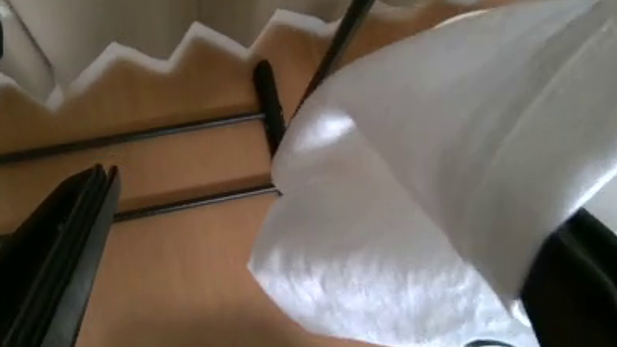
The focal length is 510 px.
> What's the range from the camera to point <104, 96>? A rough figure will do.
104 cm.
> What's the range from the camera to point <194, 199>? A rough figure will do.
101 cm.
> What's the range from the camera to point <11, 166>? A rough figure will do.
96 cm.
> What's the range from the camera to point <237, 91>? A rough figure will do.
110 cm.
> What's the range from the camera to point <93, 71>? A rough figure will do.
105 cm.
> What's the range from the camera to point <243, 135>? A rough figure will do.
108 cm.
